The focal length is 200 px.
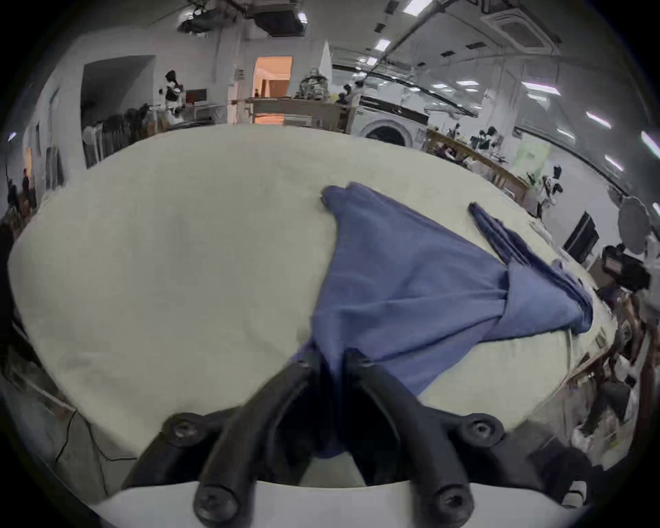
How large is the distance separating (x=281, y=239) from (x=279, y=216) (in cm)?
3.6

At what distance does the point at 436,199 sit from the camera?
0.34 m

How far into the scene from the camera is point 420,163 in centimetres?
58.9

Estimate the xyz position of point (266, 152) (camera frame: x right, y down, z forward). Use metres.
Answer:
(-0.135, -0.237, 0.358)

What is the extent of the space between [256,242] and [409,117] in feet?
5.38

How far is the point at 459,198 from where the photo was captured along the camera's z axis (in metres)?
0.40

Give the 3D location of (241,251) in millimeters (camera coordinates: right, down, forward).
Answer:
(-77, -11, 159)

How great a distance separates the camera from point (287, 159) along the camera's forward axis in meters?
0.34

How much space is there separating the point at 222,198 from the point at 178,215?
0.06m

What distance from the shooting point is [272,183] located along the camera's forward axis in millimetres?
253

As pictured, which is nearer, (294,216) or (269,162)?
(294,216)

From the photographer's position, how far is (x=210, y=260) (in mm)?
146

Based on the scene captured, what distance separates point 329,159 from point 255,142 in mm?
223

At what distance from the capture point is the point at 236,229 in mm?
176

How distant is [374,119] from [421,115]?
398 millimetres

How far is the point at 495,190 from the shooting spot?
31.03 inches

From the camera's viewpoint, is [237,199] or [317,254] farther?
[237,199]

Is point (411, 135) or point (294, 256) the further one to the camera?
point (411, 135)

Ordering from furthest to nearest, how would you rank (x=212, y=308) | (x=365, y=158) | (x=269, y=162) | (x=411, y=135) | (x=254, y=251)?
1. (x=411, y=135)
2. (x=365, y=158)
3. (x=269, y=162)
4. (x=254, y=251)
5. (x=212, y=308)

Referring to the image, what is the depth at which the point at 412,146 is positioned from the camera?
134.0 cm

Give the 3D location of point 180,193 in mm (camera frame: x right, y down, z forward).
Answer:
(-204, -97, 206)

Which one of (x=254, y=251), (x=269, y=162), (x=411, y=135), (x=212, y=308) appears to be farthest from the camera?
(x=411, y=135)

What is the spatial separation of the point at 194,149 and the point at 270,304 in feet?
1.56
